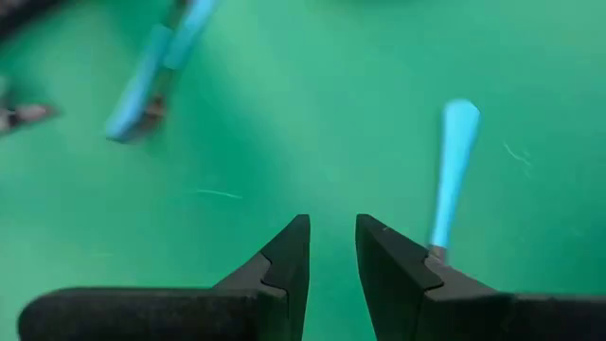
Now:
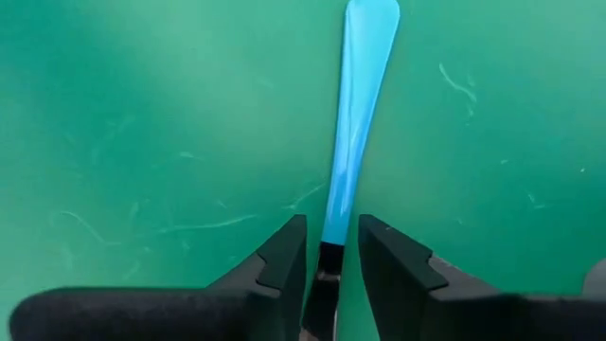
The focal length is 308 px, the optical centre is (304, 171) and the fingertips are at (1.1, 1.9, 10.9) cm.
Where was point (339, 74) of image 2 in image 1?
[438, 150]
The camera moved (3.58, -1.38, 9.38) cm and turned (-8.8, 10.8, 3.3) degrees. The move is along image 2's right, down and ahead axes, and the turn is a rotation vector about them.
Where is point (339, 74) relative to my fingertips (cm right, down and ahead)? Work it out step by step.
In image 1: (438, 150)
Lens distortion: small
With the camera's turn undone = (438, 150) rotated by (8.8, -10.8, -3.3) degrees = (373, 98)
Shift in x = 373 − 339 = 34 px
Pixels from centre = 373 − 304 = 69 px
Depth = (focal length × move right − pixels from centre × move ahead) ÷ shift = (308 × 3.58 − 69 × 9.38) ÷ 34 = (1102.64 − 647.22) ÷ 34 = 455.42 ÷ 34 = 13.4 cm
Right of the camera = (x − centre x) × depth ÷ focal length = (339 − 304) × 13.4 ÷ 308 = 1.5 cm
Down from the camera = (y − centre y) × depth ÷ focal length = (74 − 171) × 13.4 ÷ 308 = -4.2 cm
Offset = (right, down, depth) − fingertips = (1.5, -4.2, 13.4) − (1.1, 1.9, 10.9) = (0.4, -6.1, 2.5) cm
Would the fingertips close on that exact spot? no
